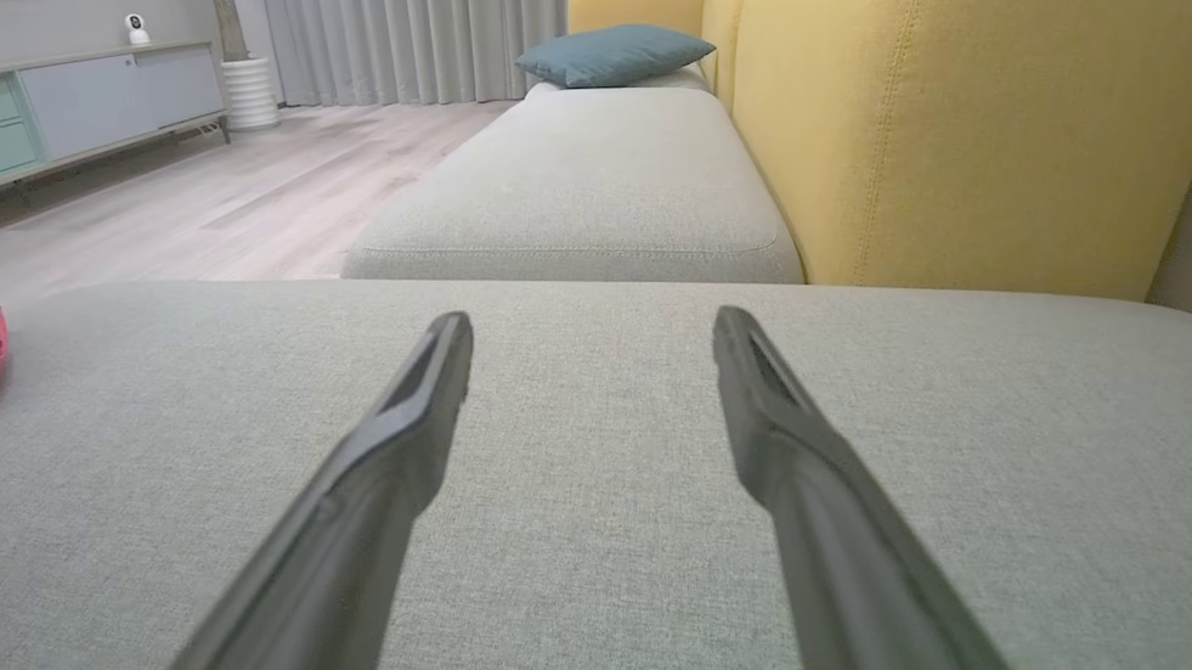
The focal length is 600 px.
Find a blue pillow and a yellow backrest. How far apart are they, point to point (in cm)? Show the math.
Blue pillow: at (608, 57), depth ≈ 168.4 cm
Yellow backrest: at (986, 41), depth ≈ 48.7 cm
Difference across the image ≈ 50.6 cm
Depth difference = 168.4 - 48.7 = 119.7 cm
Straight-line distance = √(difference across the image² + depth difference²) = √(50.6² + 119.7²) = 130.0 cm
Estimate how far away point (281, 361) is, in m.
0.400
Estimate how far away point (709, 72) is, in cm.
196.6
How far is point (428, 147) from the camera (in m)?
2.696
